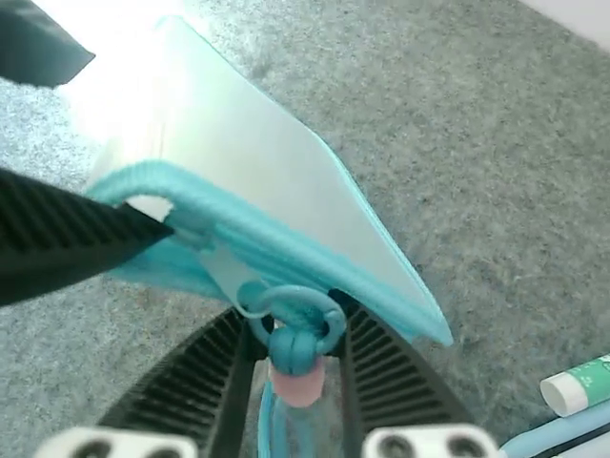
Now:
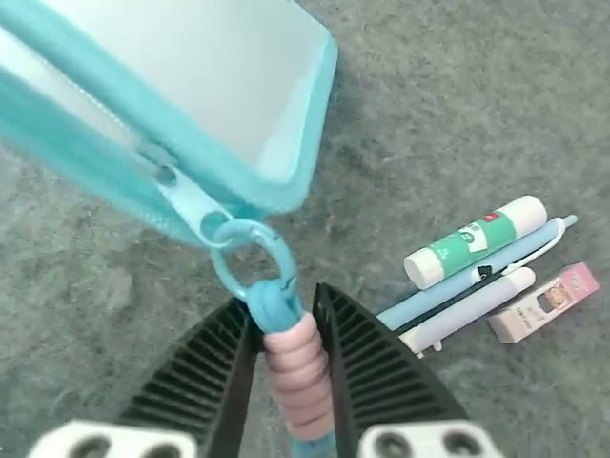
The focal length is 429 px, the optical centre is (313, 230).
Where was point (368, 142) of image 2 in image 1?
[499, 258]
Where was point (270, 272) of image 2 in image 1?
hidden
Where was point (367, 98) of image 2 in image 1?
[497, 217]
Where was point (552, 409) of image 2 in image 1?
out of view
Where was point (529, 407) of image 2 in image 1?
out of view
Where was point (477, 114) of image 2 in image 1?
[607, 243]
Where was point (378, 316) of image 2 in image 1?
[514, 439]
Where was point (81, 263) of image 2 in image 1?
hidden
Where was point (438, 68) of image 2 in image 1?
[566, 195]
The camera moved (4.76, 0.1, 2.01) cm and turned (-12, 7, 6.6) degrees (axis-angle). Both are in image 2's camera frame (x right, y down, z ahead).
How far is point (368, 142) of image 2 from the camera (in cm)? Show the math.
In image 1: (499, 258)
Lens distortion: small
Corrected for the turn = (499, 258) rotated by (12, -7, -6.6) degrees = (438, 150)
Disparity in x = 438 - 368 = 70 px
Pixels from centre = 438 - 313 = 125 px
Depth = (focal length × move right - pixels from centre × move ahead) / disparity = (429 × 4.76 - 125 × 2.01) / 70 = (2042.04 - 251.25) / 70 = 1790.79 / 70 = 25.6 cm
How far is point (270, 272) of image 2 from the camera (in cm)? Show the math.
In image 1: hidden, so can't triangulate
Depth by eye ≈ 23.1 cm
